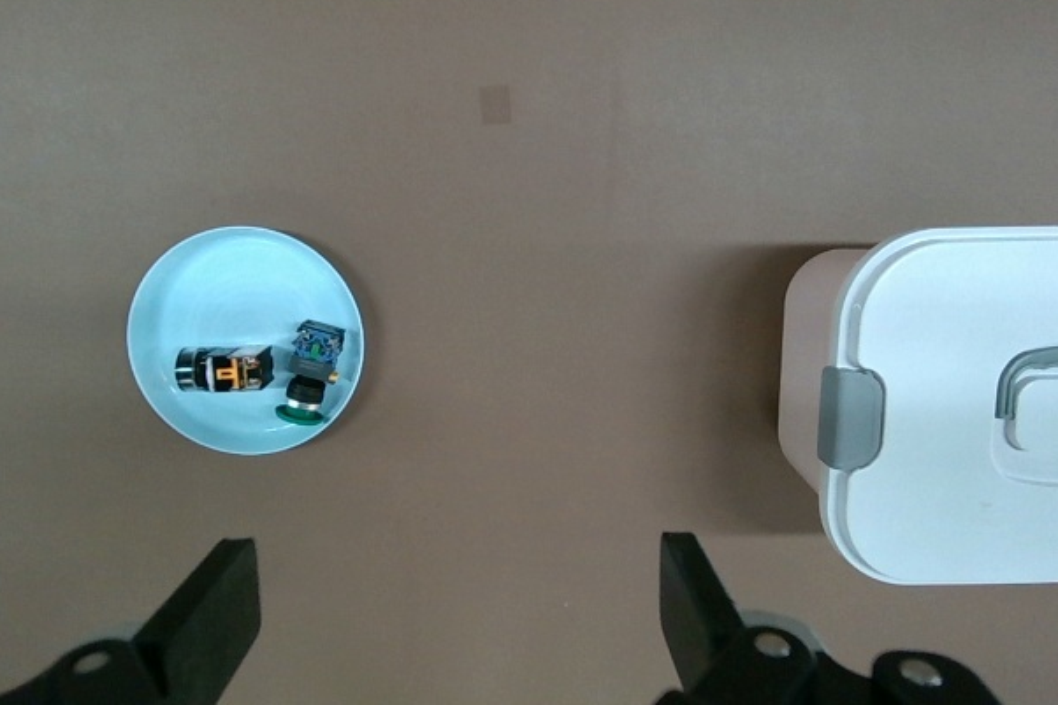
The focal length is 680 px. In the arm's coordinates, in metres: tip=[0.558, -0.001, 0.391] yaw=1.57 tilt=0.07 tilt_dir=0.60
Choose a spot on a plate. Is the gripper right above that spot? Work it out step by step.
Plate: pixel (229, 287)
Spot straight below the gripper: (474, 296)
Offset right in the picture: about -0.197 m
Offset up in the picture: about 0.013 m
Picture right, in the arm's axes = (cos(yaw), sin(yaw)) = (cos(1.57), sin(1.57)) = (0.001, 1.000)
Picture up, in the arm's axes = (-sin(yaw), cos(yaw)) = (-1.000, 0.001)
Move = offset right * picture right + offset up * picture up = -0.197 * (0.001, 1.000) + 0.013 * (-1.000, 0.001) = (-0.013, -0.197) m
Goal = tip + move = (0.558, -0.001) + (-0.013, -0.197) = (0.545, -0.198) m
Distance to move = sqrt((-0.013)^2 + (-0.197)^2) = 0.197 m
Lined up (within 0.02 m)? 0.197 >= 0.02, so no
